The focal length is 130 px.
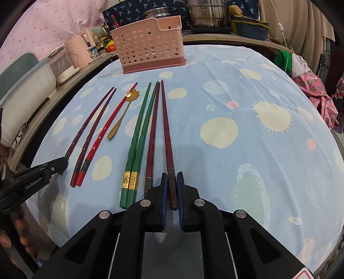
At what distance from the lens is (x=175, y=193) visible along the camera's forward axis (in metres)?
0.113

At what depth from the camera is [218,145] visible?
14.2 centimetres

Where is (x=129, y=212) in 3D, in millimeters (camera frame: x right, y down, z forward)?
(-23, 36, 61)

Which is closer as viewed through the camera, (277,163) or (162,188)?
(162,188)

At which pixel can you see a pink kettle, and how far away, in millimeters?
[79,49], 488 millimeters

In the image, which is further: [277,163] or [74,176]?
[74,176]

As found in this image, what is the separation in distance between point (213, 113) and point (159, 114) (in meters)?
0.076

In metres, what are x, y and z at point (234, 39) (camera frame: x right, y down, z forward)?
(0.319, -0.545, 0.475)

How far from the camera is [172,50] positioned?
279 mm

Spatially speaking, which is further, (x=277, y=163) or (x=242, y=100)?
(x=242, y=100)

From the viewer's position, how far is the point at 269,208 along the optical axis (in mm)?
89

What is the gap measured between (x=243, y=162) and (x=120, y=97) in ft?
0.817

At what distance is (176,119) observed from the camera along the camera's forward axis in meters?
0.177

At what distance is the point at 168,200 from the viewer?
0.369 feet

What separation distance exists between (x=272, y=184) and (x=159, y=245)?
0.122 meters

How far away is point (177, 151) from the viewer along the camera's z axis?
0.147m

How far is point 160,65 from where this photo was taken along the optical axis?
12.26 inches

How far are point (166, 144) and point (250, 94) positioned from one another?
16.4 cm
